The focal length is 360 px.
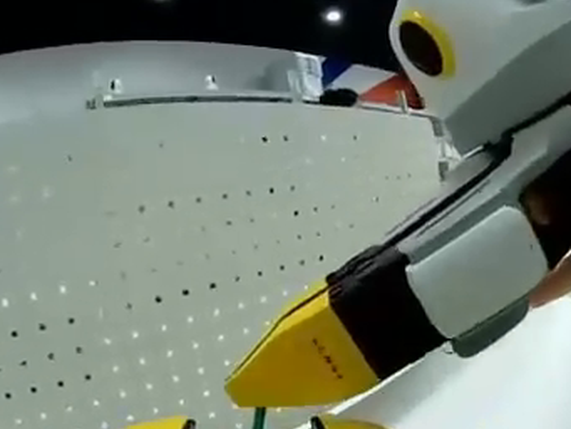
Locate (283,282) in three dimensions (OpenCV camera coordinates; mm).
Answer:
(-1, 68, 352)

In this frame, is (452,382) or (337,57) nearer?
(452,382)

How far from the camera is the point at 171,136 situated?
29.2cm

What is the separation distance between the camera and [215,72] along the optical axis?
9.823 ft

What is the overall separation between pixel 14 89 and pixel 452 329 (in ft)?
9.821

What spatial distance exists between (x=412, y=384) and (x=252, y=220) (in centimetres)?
32.7

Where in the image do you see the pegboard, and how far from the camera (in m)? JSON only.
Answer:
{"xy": [138, 297], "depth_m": 0.269}

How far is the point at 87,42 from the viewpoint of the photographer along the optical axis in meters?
2.350

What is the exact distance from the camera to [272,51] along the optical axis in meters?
3.378

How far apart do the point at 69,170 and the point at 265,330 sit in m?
0.236

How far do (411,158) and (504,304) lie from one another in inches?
17.68

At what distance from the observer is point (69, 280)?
0.237m

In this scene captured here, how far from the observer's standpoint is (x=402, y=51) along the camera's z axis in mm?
118

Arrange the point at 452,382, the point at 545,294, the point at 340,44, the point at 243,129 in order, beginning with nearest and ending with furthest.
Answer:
the point at 545,294
the point at 243,129
the point at 452,382
the point at 340,44

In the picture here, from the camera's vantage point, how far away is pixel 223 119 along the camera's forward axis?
0.320 m

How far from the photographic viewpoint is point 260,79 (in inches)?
128.62

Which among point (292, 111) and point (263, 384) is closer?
point (263, 384)

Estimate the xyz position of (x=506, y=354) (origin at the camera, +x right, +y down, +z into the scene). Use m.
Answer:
(0.356, 0.205, 0.447)
